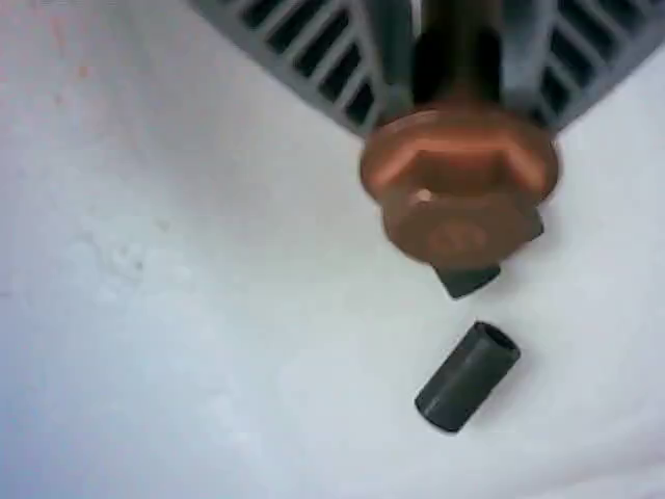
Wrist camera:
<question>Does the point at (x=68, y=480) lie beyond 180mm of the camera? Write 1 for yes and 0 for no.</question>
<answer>1</answer>
